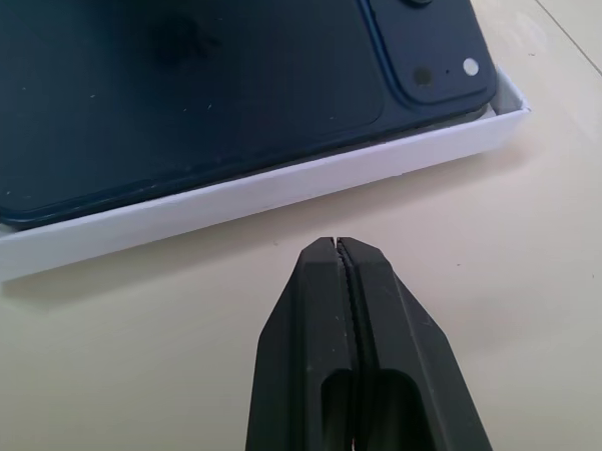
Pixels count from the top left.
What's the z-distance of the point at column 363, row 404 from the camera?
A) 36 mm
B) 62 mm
B
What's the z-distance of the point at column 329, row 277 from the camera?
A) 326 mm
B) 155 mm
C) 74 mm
C
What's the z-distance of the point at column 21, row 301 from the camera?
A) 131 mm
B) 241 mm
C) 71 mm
A
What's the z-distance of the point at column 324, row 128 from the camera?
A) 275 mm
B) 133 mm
B
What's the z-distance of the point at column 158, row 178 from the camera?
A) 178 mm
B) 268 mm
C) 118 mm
C
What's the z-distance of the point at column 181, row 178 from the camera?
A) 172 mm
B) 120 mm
B
